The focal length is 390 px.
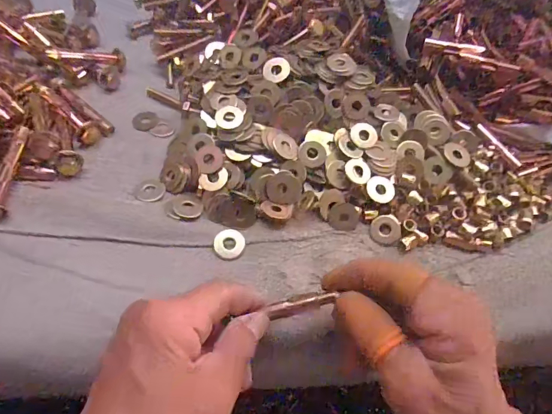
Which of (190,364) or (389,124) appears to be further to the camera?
(389,124)

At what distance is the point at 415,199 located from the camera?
28.7cm

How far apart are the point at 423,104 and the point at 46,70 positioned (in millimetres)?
310

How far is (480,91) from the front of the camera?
1.056ft

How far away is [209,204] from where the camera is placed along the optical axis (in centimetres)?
28.1

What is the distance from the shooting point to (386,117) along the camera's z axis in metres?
0.313

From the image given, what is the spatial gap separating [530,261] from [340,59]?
0.206m

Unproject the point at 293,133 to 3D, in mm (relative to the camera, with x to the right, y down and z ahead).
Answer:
(13, -55, 296)

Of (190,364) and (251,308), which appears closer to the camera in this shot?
(190,364)

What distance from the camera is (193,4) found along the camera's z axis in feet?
1.170

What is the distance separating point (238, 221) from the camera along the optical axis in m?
0.277

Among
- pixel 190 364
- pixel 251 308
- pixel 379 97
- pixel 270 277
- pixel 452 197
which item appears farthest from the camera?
pixel 379 97

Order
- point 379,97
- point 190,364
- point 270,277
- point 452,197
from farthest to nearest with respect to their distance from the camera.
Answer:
point 379,97 → point 452,197 → point 270,277 → point 190,364

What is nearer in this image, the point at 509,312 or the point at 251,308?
the point at 251,308

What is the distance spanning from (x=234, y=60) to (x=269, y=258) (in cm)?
17.1

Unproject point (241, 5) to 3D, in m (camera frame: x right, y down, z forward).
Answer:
(-0.031, -0.179, 0.351)

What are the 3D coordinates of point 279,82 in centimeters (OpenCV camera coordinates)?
(0.3, -9.3, 29.5)

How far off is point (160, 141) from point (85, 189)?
6.9 centimetres

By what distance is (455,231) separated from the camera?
28.4 cm

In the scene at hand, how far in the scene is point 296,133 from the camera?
296 mm

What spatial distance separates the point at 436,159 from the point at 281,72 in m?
0.135

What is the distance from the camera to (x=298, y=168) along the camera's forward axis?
29.0 cm

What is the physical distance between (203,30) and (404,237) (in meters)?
0.253
